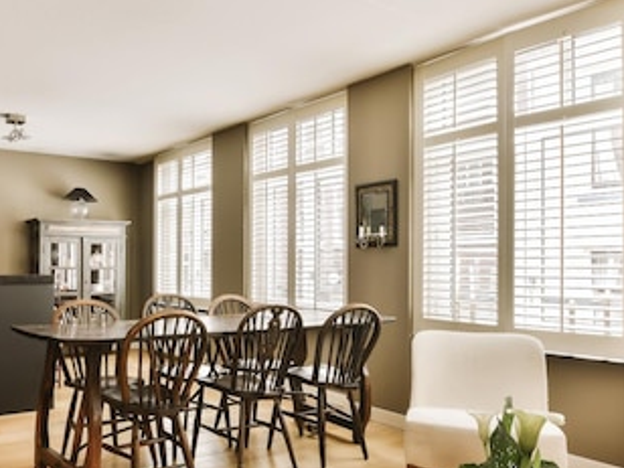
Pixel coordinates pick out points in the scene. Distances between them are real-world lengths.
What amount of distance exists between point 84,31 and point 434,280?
2.87 meters

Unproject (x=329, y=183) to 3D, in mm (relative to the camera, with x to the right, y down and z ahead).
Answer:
(109, -414, 5083)

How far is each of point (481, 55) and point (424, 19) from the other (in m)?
0.60

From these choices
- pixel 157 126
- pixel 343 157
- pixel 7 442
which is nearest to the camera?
pixel 7 442

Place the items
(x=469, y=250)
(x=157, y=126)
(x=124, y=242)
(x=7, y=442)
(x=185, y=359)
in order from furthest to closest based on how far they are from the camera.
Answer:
(x=124, y=242) > (x=157, y=126) > (x=469, y=250) > (x=7, y=442) > (x=185, y=359)

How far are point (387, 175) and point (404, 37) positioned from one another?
0.99 m

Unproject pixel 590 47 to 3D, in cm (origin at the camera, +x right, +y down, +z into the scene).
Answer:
(149, -101, 371)

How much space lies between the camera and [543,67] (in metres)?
3.88

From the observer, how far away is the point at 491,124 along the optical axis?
406cm

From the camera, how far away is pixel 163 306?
175 inches

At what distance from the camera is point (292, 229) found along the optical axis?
535cm

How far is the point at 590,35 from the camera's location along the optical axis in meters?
3.72

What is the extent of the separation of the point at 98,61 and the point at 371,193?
7.42ft

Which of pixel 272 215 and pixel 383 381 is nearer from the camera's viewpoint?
pixel 383 381

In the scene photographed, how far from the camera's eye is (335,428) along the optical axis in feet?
14.1

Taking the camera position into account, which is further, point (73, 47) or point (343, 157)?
point (343, 157)

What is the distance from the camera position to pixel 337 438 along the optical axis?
13.1 feet

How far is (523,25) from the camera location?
3950 millimetres

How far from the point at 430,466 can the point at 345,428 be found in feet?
4.61

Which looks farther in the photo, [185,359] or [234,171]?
[234,171]

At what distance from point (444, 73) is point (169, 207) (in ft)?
13.0

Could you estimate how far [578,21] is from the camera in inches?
148

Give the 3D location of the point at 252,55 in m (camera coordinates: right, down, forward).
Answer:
(-0.44, -1.23, 4.16)
